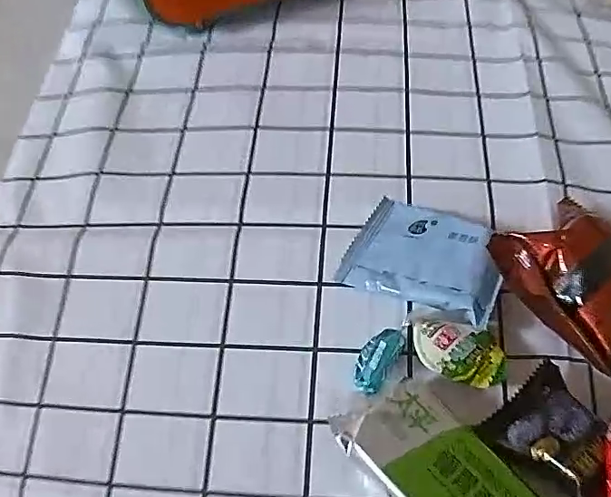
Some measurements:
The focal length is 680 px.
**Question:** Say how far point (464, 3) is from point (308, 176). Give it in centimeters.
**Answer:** about 21 centimeters

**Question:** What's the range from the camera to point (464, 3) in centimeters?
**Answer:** about 50 centimeters

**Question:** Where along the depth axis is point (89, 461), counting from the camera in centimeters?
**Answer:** about 31 centimeters

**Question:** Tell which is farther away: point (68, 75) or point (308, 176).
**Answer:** point (68, 75)

